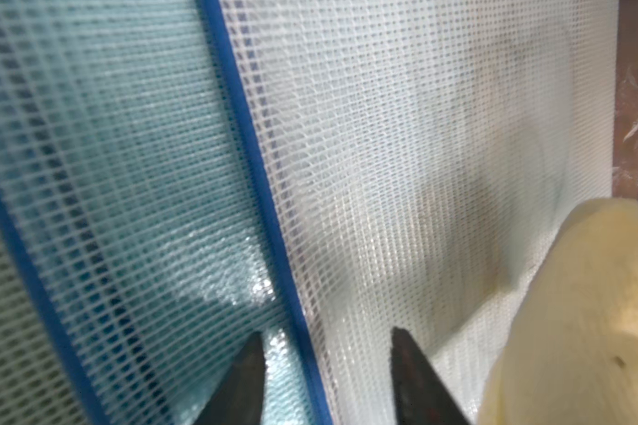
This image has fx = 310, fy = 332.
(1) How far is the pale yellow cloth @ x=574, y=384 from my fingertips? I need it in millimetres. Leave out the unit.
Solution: 77
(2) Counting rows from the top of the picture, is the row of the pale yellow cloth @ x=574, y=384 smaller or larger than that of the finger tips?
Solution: larger
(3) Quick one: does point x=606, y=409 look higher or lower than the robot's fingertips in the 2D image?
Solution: lower
